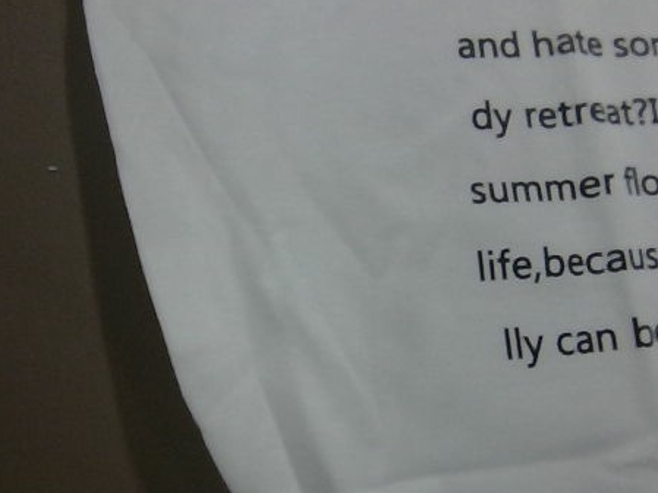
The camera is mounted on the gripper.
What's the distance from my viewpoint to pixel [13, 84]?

approximately 18.0 centimetres

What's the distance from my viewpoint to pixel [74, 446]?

approximately 16.4 centimetres

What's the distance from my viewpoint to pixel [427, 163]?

approximately 20.2 centimetres

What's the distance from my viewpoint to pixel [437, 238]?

approximately 19.8 centimetres

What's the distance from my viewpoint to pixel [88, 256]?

approximately 17.5 centimetres

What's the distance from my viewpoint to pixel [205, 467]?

approximately 17.1 centimetres

